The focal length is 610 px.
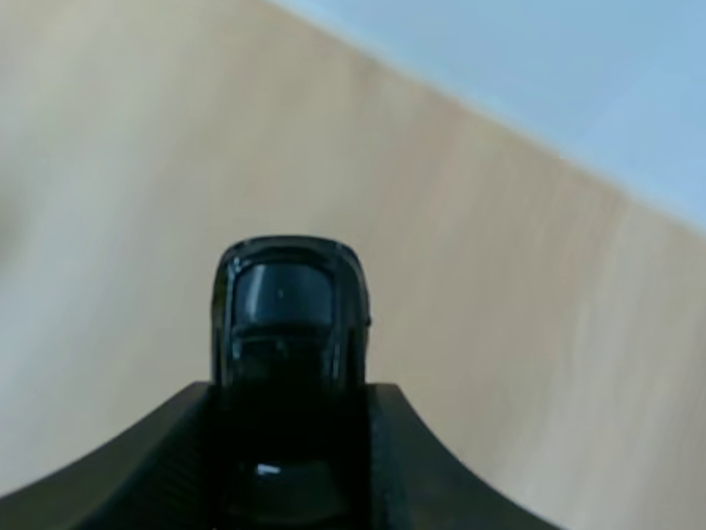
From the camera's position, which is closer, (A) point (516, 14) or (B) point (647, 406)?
(A) point (516, 14)

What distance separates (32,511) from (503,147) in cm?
23.7

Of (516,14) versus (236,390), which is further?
(516,14)

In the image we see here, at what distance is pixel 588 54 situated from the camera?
0.699 ft

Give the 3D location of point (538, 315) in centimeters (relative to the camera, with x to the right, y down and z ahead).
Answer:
(7.7, 2.1, 25.2)

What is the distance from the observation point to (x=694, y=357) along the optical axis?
252 millimetres

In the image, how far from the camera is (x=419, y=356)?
24.6cm

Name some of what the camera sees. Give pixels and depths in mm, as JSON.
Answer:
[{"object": "car", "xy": [288, 313], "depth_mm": 108}]

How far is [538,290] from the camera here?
0.254m

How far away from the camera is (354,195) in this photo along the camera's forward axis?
0.259 meters

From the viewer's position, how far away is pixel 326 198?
258 mm

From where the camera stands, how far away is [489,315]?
25.1cm

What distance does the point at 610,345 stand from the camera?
0.824 feet

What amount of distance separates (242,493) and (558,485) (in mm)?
170

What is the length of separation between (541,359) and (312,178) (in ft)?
0.397

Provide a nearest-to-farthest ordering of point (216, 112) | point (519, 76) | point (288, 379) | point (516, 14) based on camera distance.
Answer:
point (288, 379), point (516, 14), point (519, 76), point (216, 112)

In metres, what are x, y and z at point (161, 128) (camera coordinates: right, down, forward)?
(-0.082, -0.059, 0.260)
